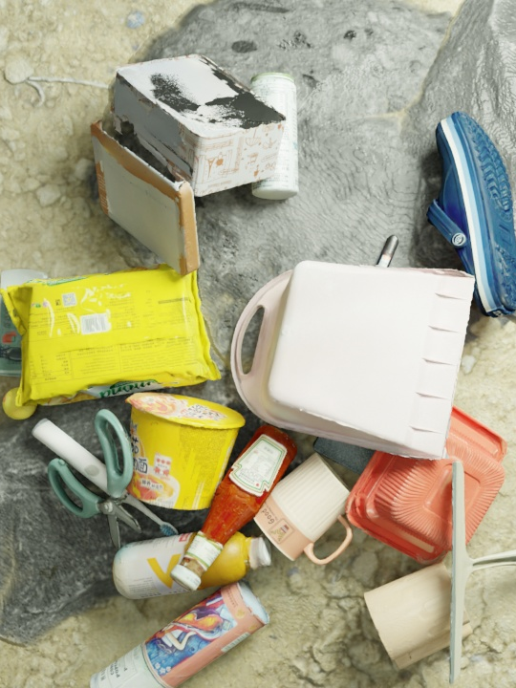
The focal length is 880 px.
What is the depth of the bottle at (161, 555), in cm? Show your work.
Endpoints: (112, 575), (269, 548)
Physical size ≈ 19.0 cm
Size in the image = sqrt((269 - 112)^2 + (575 - 548)^2) = 159 px
Depth = focal length * physical size / size in the image = 880 * 19.0 / 159 = 105.2 cm
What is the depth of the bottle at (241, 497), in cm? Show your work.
Endpoints: (283, 432), (178, 582)
Physical size ≈ 21.1 cm
Size in the image = sqrt((283 - 178)^2 + (582 - 432)^2) = 183 px
Depth = focal length * physical size / size in the image = 880 * 21.1 / 183 = 101.5 cm
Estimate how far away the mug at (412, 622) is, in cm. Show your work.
Endpoints: (367, 609), (450, 575)
Physical size ≈ 10.7 cm
Size in the image = sqrt((450 - 367)^2 + (609 - 575)^2) = 90 px
Depth = focal length * physical size / size in the image = 880 * 10.7 / 90 = 104.6 cm
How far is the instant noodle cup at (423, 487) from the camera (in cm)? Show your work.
Endpoints: (469, 416), (391, 547)
Physical size ≈ 18.0 cm
Size in the image = sqrt((469 - 391)^2 + (547 - 416)^2) = 152 px
Depth = focal length * physical size / size in the image = 880 * 18.0 / 152 = 104.2 cm
